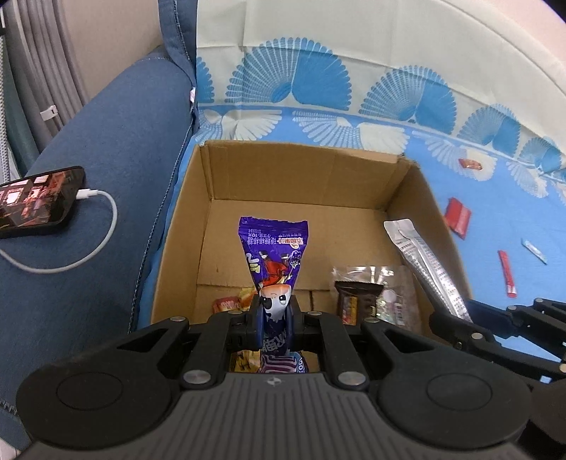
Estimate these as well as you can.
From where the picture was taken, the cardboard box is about 356 mm away.
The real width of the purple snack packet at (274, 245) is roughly 30 mm.
